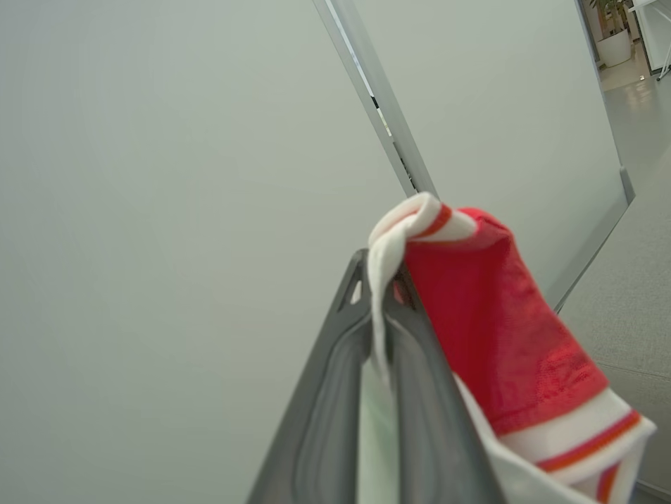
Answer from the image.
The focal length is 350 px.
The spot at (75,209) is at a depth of 49.1 centimetres.
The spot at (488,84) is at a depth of 85.9 centimetres.
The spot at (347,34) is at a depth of 68.6 centimetres.
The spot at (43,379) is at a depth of 47.9 centimetres.
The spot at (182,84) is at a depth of 54.8 centimetres.
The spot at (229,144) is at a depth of 58.3 centimetres.
